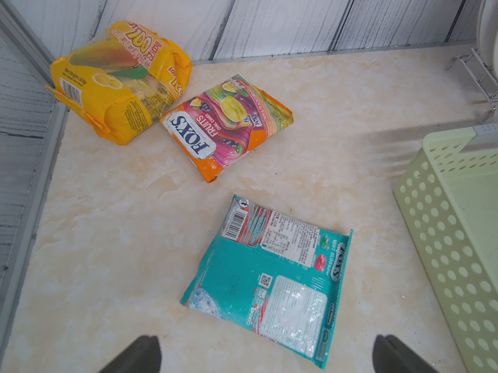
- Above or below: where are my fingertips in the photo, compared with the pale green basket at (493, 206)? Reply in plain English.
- The fingertips appear below the pale green basket at (493, 206) in the photo.
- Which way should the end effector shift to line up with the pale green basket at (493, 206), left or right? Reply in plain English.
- The lateral correction needed for the pale green basket is to the right.
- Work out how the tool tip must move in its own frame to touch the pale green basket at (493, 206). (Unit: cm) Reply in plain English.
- In the end effector's own frame, reaching the pale green basket at (493, 206) takes a move of 28.9 centimeters to the right, 3.8 centimeters down and 19.6 centimeters forward.
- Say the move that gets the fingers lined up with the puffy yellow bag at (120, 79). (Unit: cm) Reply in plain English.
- Lining up the fingers on the puffy yellow bag means moving them 19.0 centimeters to the left and 9.3 centimeters up.
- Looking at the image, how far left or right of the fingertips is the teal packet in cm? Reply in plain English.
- Relative to the jaws, the side-to-side position of the teal packet is 0.8 centimeters to the right.
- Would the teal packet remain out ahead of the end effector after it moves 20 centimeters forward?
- No.
